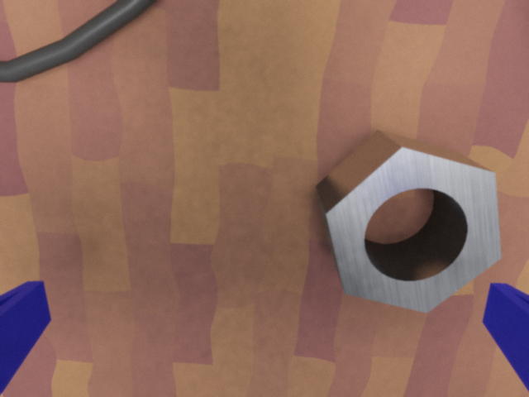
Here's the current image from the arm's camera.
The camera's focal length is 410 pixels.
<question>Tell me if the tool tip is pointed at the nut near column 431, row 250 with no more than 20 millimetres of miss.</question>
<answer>No.</answer>
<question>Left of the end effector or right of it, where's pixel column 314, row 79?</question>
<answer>Right.</answer>
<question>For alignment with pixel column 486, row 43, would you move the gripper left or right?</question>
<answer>Right.</answer>
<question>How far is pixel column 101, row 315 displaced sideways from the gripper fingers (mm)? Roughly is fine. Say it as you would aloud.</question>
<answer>Fifty-two millimetres to the left.</answer>
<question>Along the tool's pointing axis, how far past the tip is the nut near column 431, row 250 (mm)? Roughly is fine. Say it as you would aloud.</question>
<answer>Twenty-six millimetres.</answer>
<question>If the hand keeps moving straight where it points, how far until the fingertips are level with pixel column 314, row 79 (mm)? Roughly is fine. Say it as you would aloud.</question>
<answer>Thirty-six millimetres.</answer>
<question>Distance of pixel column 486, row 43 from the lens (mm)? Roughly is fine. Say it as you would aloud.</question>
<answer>One hundred one millimetres.</answer>
